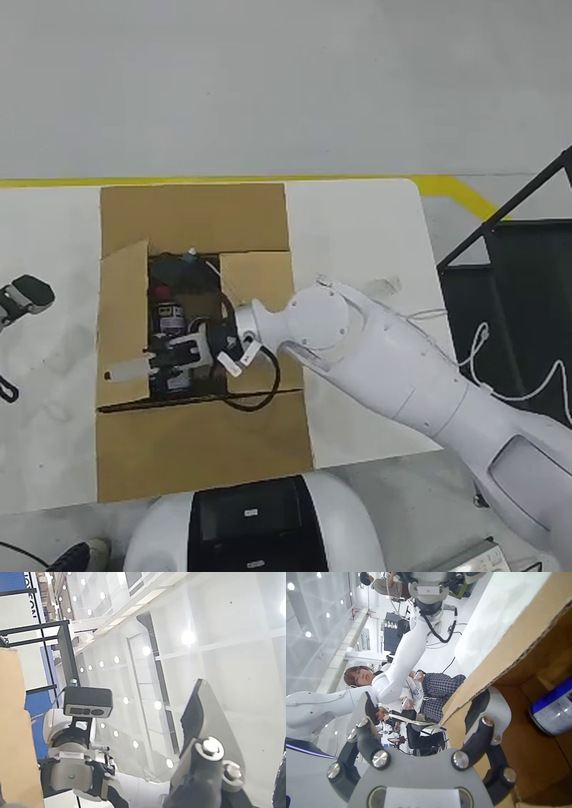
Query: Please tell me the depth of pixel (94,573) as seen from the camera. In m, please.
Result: Somewhere near 5.35 m.
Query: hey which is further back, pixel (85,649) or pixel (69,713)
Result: Pixel (85,649) is further away.
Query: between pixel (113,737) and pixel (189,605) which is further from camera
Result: That's pixel (113,737).
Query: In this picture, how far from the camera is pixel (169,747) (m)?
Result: Approximately 6.11 m.
